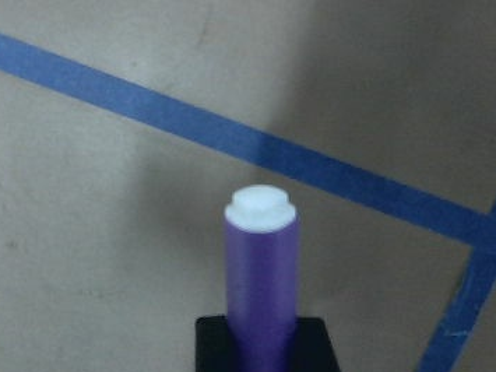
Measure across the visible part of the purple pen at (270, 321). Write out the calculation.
True size ≈ 1.5 cm
Edge pixels: (229, 321), (295, 321)
Apparent size = 295 − 229 = 66 px
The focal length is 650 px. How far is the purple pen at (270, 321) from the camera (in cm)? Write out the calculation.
Distance from the camera = focal length × true size ÷ apparent size = 650 × 1.5 ÷ 66 = 14.8 cm
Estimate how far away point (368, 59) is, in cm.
18.1
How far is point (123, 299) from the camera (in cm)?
19.7
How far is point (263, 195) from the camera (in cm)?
14.0
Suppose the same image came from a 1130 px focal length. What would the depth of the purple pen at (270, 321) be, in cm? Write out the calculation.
Distance from the camera = focal length × true size ÷ apparent size = 1130 × 1.5 ÷ 66 = 25.7 cm
